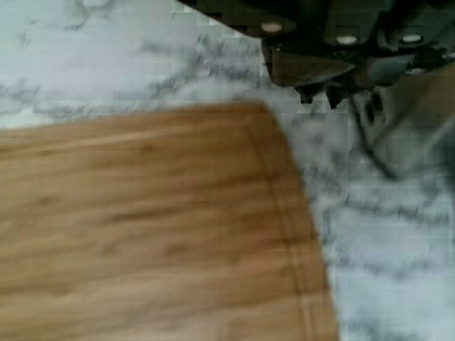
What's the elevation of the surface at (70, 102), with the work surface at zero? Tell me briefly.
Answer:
The surface at (70, 102) is 0.0 in above the work surface.
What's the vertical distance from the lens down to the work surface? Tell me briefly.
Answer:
The camera is 14.7 in above the work surface.
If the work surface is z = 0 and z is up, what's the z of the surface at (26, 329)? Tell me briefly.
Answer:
The surface at (26, 329) is 0.8 in above the work surface.
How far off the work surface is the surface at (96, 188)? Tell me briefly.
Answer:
Relative to the work surface, the height of the surface at (96, 188) is 0.7 in.
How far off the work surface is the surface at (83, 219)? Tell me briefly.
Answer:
Measured up from the work surface, the surface at (83, 219) is at 0.7 in.
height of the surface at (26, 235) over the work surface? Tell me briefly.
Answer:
The surface at (26, 235) is 0.8 in above the work surface.
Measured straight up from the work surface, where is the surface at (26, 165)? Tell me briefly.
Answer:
Measured up from the work surface, the surface at (26, 165) is at 0.7 in.
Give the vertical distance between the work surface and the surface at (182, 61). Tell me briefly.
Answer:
Relative to the work surface, the height of the surface at (182, 61) is 0.0 in.
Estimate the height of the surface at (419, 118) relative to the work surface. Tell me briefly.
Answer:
Relative to the work surface, the height of the surface at (419, 118) is 3.7 in.
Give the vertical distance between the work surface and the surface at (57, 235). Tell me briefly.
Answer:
Measured up from the work surface, the surface at (57, 235) is at 0.8 in.
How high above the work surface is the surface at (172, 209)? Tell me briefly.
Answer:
Measured up from the work surface, the surface at (172, 209) is at 0.7 in.
